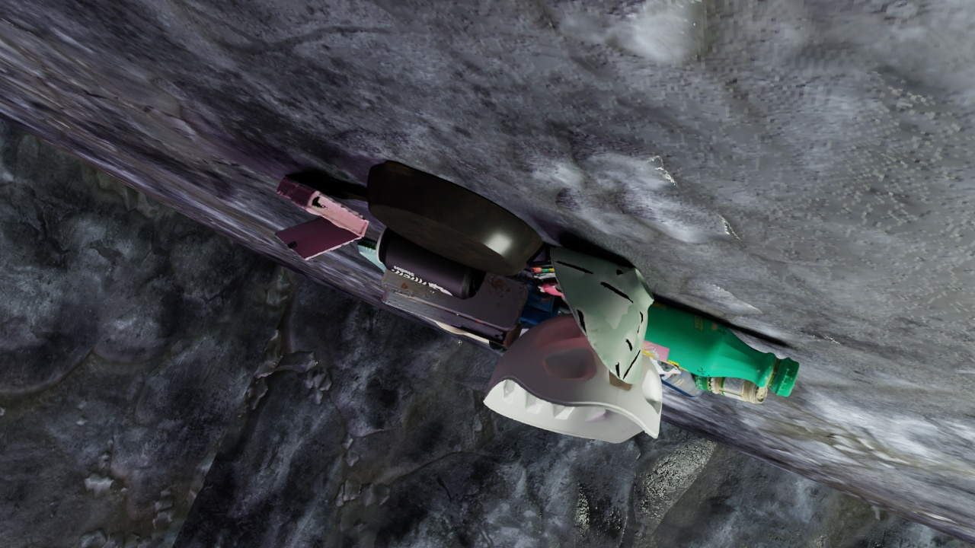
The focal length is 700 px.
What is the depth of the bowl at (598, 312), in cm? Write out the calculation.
Edge pixels: (565, 248), (633, 384)
True size ≈ 16.4 cm
Size in the image = √((633 - 565)² + (384 - 248)²) = 152 px
Distance = focal length × true size / size in the image = 700 × 16.4 / 152 = 75.5 cm
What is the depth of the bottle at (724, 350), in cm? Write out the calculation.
Edge pixels: (646, 331), (792, 388)
True size ≈ 18.7 cm
Size in the image = √((792 - 646)² + (388 - 331)²) = 157 px
Distance = focal length × true size / size in the image = 700 × 18.7 / 157 = 83.4 cm
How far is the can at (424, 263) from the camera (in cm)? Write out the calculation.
Edge pixels: (377, 244), (478, 289)
True size ≈ 15.6 cm
Size in the image = √((478 - 377)² + (289 - 244)²) = 111 px
Distance = focal length × true size / size in the image = 700 × 15.6 / 111 = 98.4 cm
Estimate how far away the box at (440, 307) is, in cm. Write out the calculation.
Edge pixels: (385, 271), (520, 320)
True size ≈ 21.7 cm
Size in the image = √((520 - 385)² + (320 - 271)²) = 144 px
Distance = focal length × true size / size in the image = 700 × 21.7 / 144 = 105.5 cm
